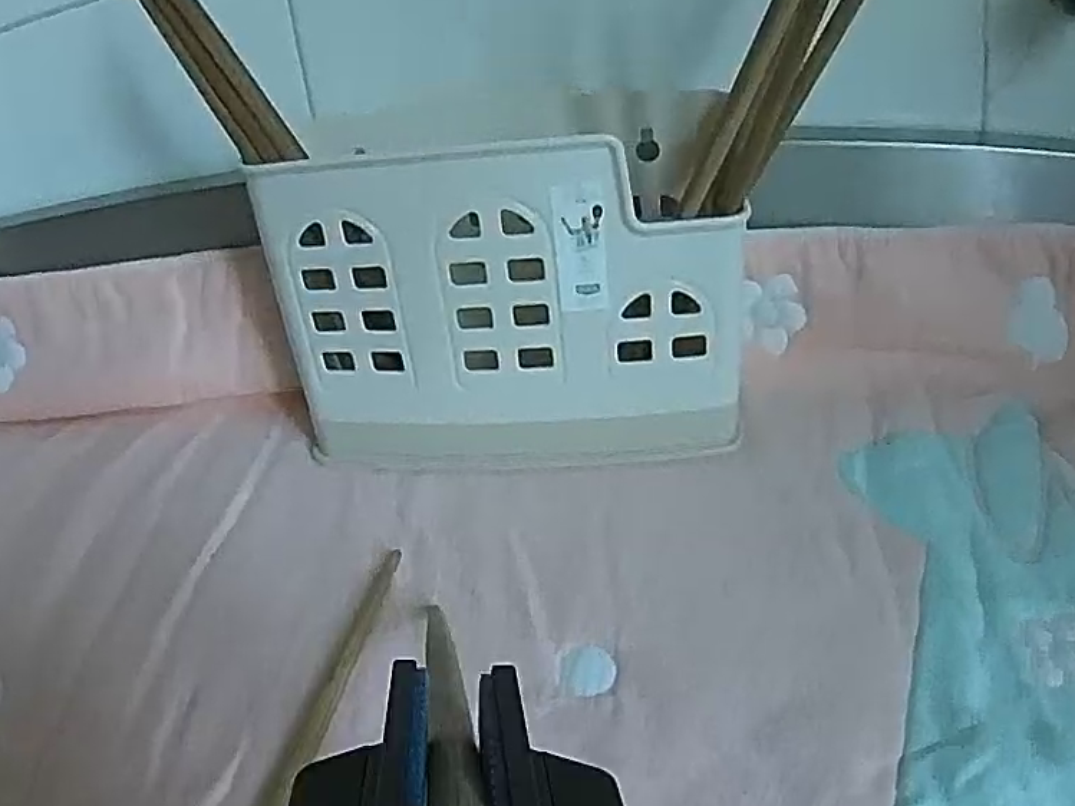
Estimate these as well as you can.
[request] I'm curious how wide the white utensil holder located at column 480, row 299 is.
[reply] Somewhere near 18.6 centimetres.
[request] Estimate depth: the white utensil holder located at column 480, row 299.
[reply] Somewhere near 33.5 centimetres.
